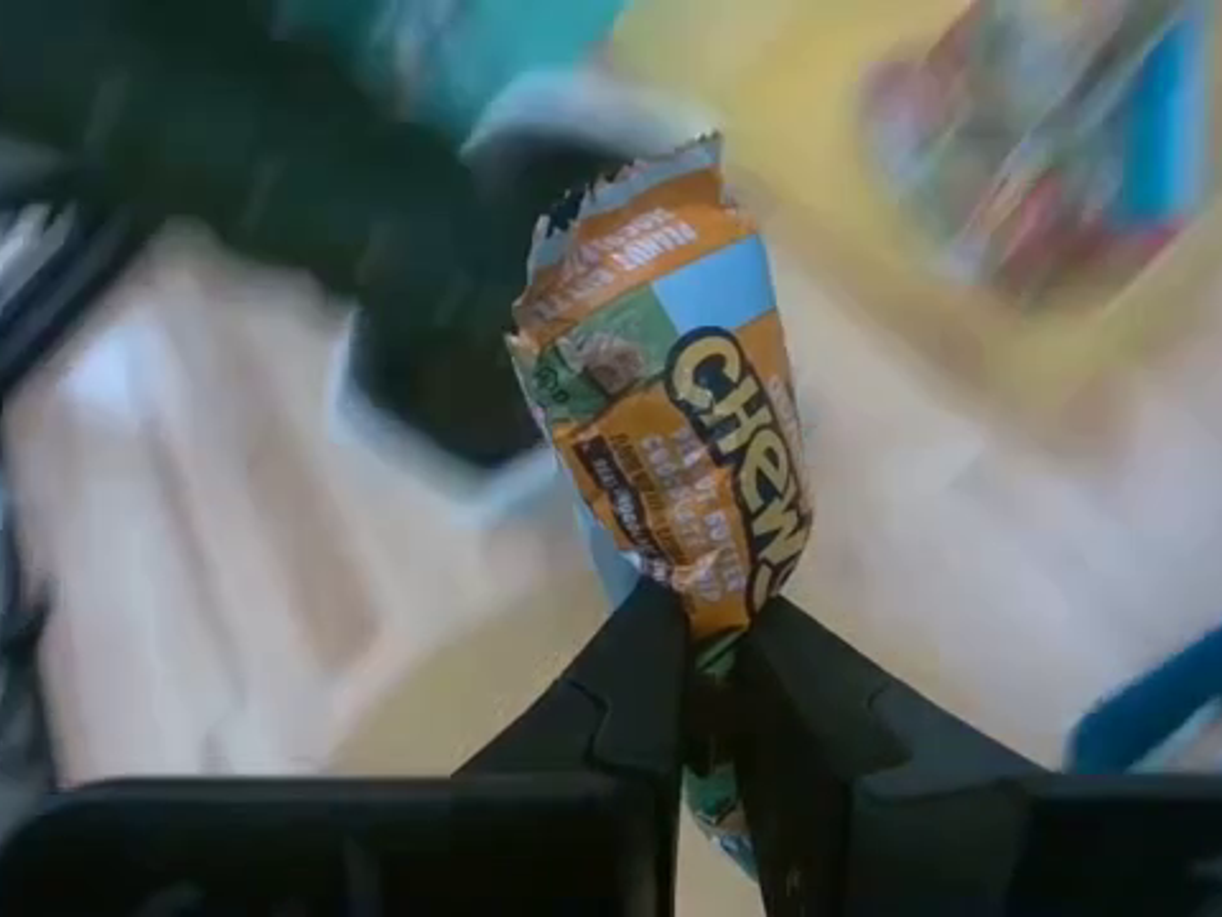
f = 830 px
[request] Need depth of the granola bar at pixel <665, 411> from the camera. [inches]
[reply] about 3 in
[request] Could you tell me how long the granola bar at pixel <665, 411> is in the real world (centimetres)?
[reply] about 5 cm
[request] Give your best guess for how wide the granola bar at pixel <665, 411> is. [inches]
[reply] about 1 in
